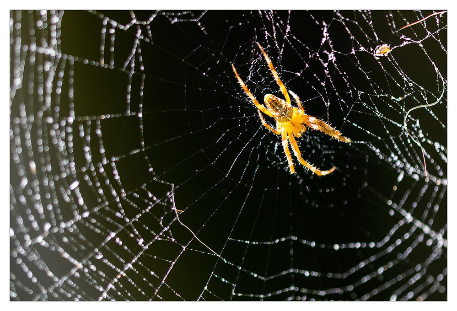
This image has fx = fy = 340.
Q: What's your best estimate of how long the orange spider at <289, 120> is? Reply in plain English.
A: It measures roughly 2.8 centimetres.
